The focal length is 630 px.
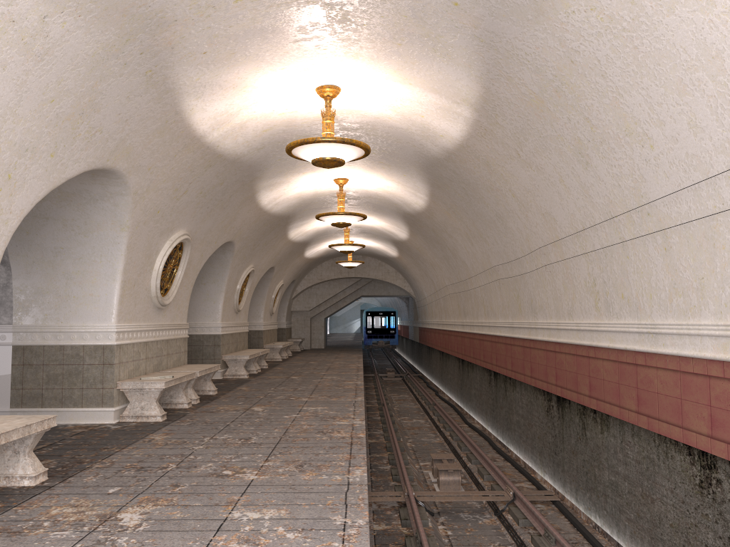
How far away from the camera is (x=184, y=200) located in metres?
8.91

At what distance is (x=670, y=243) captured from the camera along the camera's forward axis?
4916mm

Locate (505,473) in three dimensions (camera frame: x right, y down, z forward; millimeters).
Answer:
(2086, 2973, 9367)

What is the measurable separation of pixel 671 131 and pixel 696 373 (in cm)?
180

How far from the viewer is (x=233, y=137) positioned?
8279mm

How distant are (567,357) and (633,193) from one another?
2.94 meters

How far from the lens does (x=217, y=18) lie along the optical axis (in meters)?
5.44

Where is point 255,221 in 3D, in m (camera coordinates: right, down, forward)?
(-2.24, -1.07, 12.96)

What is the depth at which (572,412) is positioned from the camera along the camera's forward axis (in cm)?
777

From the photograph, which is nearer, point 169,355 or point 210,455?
point 210,455

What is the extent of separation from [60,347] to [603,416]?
6.51 m

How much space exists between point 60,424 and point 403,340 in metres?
31.5

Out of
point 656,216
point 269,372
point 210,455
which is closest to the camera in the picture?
point 656,216

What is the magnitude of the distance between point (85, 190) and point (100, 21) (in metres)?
2.95

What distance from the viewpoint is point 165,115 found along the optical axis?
6.61 m

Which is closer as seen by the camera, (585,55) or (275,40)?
(585,55)

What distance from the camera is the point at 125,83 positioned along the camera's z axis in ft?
18.4

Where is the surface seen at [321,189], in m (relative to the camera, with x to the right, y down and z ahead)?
(-0.89, -1.74, 13.02)

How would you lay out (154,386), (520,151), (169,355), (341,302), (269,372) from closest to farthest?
(520,151) → (154,386) → (169,355) → (269,372) → (341,302)

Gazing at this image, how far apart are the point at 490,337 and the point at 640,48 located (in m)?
8.58

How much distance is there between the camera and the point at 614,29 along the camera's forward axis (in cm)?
418

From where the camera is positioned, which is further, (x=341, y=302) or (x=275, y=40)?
(x=341, y=302)

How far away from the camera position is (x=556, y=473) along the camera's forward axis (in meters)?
8.44
